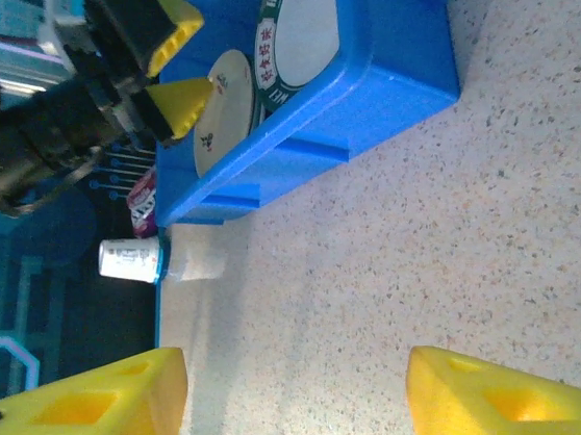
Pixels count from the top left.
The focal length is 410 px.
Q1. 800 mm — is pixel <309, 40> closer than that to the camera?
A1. yes

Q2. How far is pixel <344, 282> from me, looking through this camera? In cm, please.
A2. Somewhere near 32.6 cm.

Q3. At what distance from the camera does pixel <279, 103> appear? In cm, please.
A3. About 35.3 cm from the camera.

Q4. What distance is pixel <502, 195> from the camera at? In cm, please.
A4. Somewhere near 21.9 cm.

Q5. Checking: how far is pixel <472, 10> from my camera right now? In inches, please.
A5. Roughly 9.6 in.

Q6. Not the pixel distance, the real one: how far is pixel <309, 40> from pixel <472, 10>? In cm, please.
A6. I get 13.7 cm.

